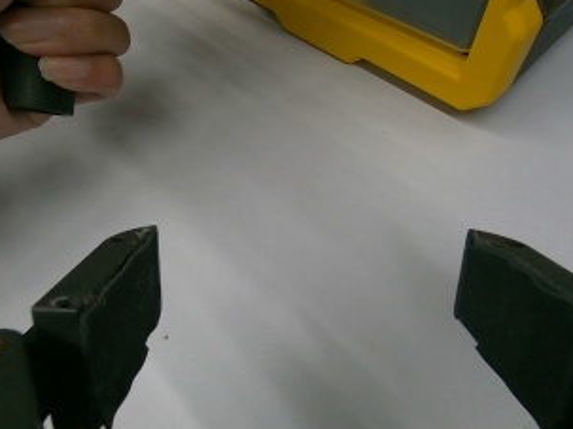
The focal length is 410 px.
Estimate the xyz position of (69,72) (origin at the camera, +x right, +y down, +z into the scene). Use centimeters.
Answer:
(-8.0, -5.2, 14.7)

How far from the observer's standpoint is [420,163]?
0.187 meters

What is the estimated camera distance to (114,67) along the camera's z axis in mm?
159

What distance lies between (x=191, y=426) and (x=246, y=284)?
5.3 cm

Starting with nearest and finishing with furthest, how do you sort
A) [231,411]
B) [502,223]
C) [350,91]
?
[231,411] < [502,223] < [350,91]

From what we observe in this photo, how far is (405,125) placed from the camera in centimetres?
20.0

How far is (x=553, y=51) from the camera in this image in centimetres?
22.4

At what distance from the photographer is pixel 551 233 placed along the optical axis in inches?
6.53

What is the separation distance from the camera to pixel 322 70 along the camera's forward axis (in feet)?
0.735

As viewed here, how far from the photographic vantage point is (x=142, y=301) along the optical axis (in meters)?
0.083

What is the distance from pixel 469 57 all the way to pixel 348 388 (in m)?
0.141

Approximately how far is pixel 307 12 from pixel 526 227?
0.154 m

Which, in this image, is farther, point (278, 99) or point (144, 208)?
point (278, 99)

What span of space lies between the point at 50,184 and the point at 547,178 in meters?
0.226

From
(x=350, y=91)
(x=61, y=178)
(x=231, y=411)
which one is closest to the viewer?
(x=231, y=411)

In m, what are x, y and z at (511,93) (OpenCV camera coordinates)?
(0.111, -0.060, 0.208)

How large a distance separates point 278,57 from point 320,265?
0.426ft

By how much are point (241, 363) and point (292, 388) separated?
20 millimetres

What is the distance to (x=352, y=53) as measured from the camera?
21.9 centimetres

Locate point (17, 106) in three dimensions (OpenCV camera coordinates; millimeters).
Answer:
(-98, -39, 146)

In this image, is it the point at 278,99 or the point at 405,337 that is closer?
the point at 405,337

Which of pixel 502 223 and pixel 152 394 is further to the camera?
pixel 502 223

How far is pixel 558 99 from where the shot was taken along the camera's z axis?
0.205 meters
